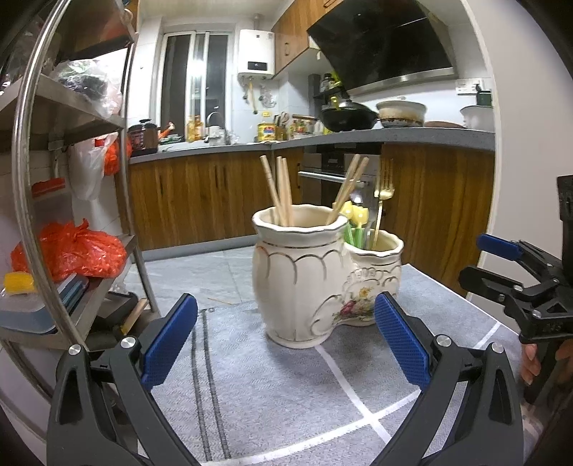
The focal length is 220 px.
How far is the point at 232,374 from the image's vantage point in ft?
0.570

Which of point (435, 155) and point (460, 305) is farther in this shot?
point (435, 155)

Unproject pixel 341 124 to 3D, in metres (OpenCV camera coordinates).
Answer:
(0.319, -0.619, 1.094)

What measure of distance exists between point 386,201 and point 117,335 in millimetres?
983

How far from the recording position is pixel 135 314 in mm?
624

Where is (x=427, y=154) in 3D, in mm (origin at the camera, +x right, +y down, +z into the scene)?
(390, -219, 477)

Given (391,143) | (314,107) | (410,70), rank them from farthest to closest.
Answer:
(314,107), (410,70), (391,143)

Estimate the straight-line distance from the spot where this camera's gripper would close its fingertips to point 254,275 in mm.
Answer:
71

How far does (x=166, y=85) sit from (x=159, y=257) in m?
1.680

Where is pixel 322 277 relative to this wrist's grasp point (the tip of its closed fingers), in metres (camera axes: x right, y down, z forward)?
(0.031, -0.001, 0.042)

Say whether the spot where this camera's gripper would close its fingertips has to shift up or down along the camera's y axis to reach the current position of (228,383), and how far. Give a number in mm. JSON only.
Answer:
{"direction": "down", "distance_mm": 100}

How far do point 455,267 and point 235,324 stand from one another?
54.5 centimetres

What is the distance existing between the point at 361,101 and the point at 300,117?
1.656 ft

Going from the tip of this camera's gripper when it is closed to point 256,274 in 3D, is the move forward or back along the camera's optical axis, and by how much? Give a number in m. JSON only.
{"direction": "forward", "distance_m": 0.062}

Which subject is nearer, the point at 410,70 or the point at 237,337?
the point at 237,337

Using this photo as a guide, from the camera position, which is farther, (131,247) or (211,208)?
(211,208)

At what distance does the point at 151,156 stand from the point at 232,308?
4.672ft

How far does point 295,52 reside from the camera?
128.5cm

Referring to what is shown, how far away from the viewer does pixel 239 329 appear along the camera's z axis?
0.232 meters

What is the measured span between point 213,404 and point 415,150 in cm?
68.9

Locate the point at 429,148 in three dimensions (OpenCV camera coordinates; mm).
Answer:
(392, -234, 467)

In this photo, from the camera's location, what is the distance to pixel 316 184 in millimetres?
1077

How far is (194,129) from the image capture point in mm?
1772

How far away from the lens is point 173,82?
5.266 feet

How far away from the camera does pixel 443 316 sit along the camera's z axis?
0.225 metres

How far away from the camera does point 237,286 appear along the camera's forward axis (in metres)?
1.229

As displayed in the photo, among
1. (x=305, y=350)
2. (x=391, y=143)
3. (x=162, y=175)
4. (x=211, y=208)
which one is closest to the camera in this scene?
(x=305, y=350)
